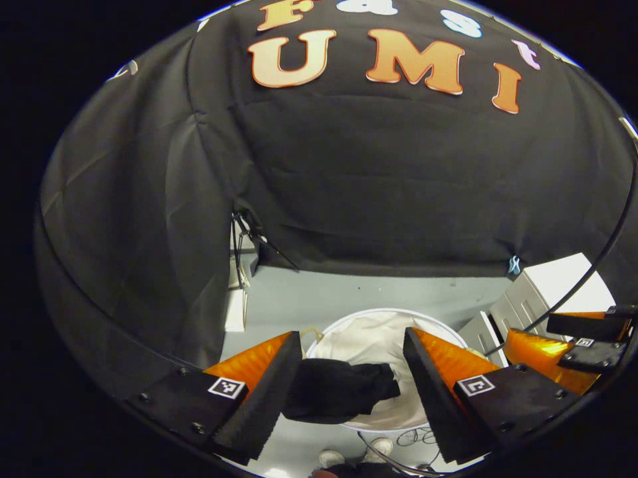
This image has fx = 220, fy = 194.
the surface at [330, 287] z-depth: 1085mm
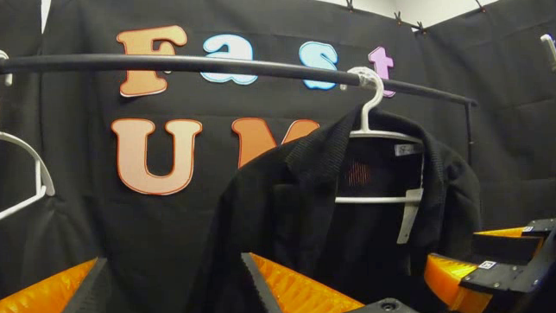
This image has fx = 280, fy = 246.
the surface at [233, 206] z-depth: 373mm
